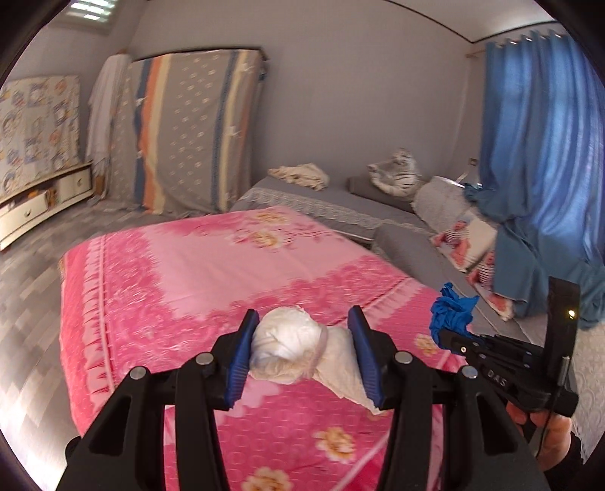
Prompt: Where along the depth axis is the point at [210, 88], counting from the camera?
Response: approx. 1492 mm

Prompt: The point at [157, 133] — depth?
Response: approx. 1645 mm

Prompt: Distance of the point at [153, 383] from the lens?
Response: approx. 63 mm

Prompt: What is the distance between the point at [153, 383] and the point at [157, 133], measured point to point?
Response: approx. 2383 mm

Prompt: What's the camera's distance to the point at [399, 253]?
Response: approx. 1169 mm

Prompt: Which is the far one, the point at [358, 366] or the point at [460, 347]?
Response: the point at [460, 347]

